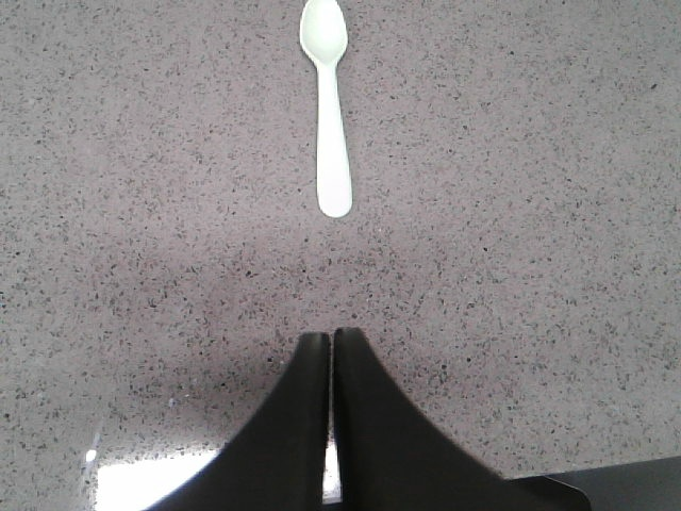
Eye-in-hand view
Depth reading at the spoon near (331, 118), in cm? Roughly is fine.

34 cm

